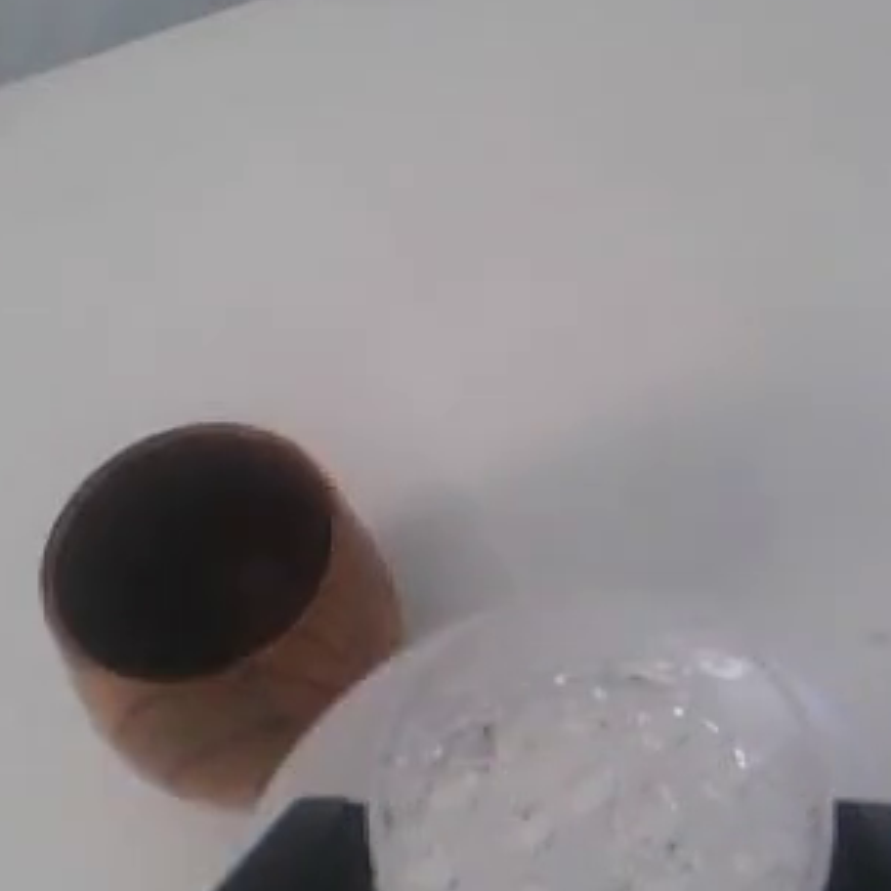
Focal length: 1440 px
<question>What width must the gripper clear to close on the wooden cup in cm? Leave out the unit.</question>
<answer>7.2</answer>
